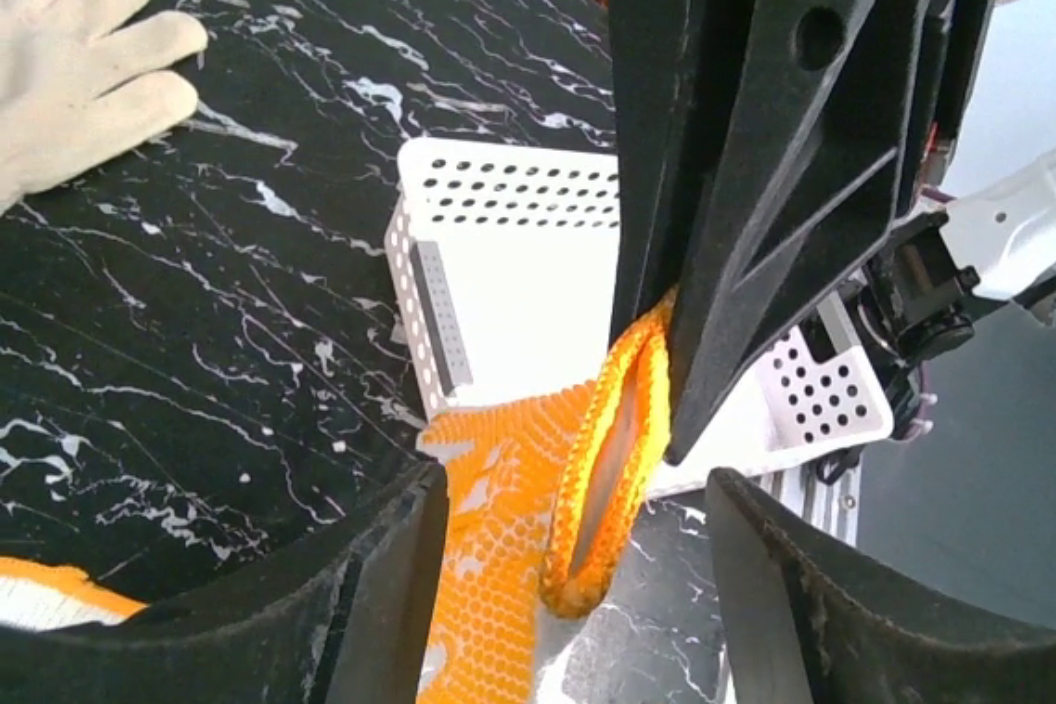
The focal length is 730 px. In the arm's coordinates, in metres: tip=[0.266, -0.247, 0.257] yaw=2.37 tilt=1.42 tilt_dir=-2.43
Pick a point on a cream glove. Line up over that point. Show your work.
Cream glove: pixel (84, 91)
Spot straight below the gripper: (576, 482)
Offset right in the picture: about -0.185 m
Offset up in the picture: about 0.275 m
Picture right, in the arm's axes = (cos(yaw), sin(yaw)) = (cos(2.37), sin(2.37)) = (-0.717, 0.697)
Picture up, in the arm's axes = (-sin(yaw), cos(yaw)) = (-0.697, -0.717)
Move = offset right * picture right + offset up * picture up = -0.185 * (-0.717, 0.697) + 0.275 * (-0.697, -0.717) = (-0.059, -0.326) m
New position = tip + move = (0.266, -0.247) + (-0.059, -0.326) = (0.207, -0.573) m
Length of the move = sqrt((-0.059)^2 + (-0.326)^2) = 0.331 m
Lined up to begin with (within 0.02 m)? 0.331 >= 0.02, so no
